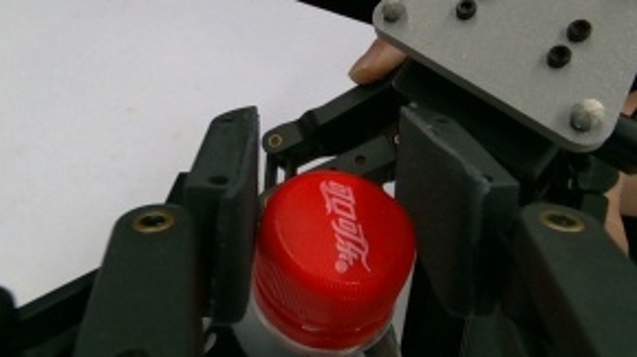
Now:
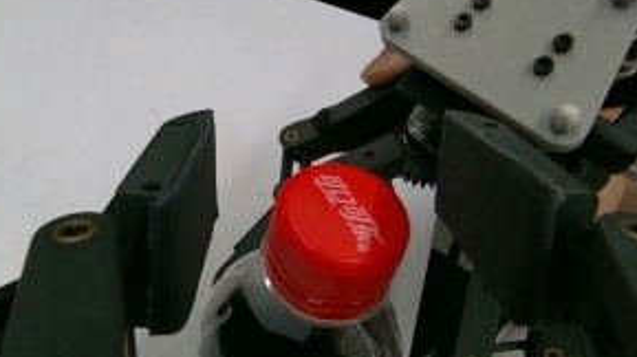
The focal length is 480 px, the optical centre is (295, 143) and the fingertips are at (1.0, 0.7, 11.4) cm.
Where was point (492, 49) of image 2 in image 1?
[500, 39]
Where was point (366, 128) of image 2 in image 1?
[355, 130]
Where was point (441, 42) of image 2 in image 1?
[443, 33]
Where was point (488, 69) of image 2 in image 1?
[496, 61]
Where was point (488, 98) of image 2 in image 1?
[498, 93]
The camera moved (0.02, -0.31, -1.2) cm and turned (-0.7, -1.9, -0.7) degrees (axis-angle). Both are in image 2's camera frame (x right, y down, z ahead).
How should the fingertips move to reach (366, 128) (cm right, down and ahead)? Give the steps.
Same point in image 1: (355, 130)
Lens distortion: small
With the camera's turn undone = (355, 130) rotated by (0.7, 1.9, 0.7) degrees = (371, 125)
Disparity in x = 371 - 366 = 5 px, too small to triangulate
Estimated depth ≈ 20.9 cm
Right of the camera = (x - centre x) × depth / focal length = (366 - 295) × 20.9 / 480 = 3.1 cm
Down from the camera = (y - centre y) × depth / focal length = (128 - 143) × 20.9 / 480 = -0.7 cm
From the fingertips = (right, down, depth) - fingertips = (3.1, -0.7, 20.9) - (1.0, 0.7, 11.4) = (2.1, -1.4, 9.5) cm
Would closing now pinch that exact spot? no
